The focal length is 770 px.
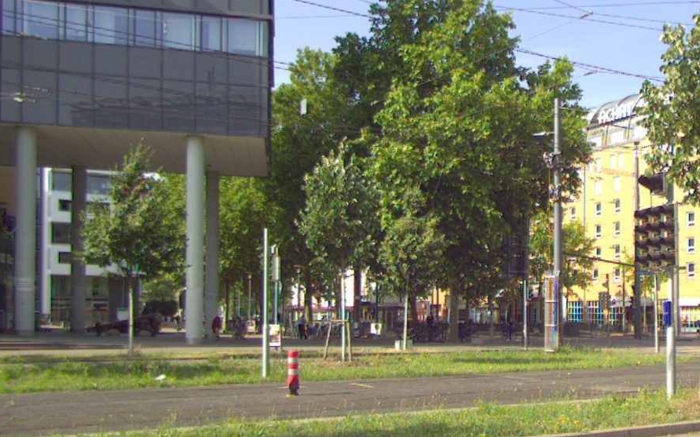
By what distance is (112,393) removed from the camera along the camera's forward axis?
48.8 ft

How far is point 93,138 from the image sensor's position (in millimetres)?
42750

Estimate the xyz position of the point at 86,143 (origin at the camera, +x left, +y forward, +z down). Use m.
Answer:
(13.53, 43.98, -3.64)

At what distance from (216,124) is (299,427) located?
3174cm

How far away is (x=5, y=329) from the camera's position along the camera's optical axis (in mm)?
38086

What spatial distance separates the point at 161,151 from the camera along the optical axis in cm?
4544

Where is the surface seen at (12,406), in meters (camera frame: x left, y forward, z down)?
(5.21, 12.91, 2.87)

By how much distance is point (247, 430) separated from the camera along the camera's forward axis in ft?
29.1

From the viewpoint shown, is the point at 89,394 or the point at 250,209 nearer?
the point at 89,394

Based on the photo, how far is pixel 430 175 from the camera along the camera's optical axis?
42345 mm

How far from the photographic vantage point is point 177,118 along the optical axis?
39604mm

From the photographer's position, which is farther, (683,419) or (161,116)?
(161,116)

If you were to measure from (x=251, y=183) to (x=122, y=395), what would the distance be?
152ft

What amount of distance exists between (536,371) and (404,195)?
17.9 metres

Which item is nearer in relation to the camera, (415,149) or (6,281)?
(415,149)

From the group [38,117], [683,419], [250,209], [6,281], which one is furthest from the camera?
[250,209]

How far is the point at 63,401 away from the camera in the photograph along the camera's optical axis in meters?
13.3

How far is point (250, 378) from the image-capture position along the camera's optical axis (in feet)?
58.3

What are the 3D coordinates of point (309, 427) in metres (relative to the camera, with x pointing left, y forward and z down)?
(0.46, 9.12, 2.37)

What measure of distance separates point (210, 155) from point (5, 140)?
10013mm

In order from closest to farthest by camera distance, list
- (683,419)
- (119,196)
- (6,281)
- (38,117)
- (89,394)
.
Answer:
(683,419) → (89,394) → (119,196) → (38,117) → (6,281)

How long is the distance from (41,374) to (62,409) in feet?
19.3

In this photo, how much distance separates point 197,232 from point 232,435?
3169 centimetres
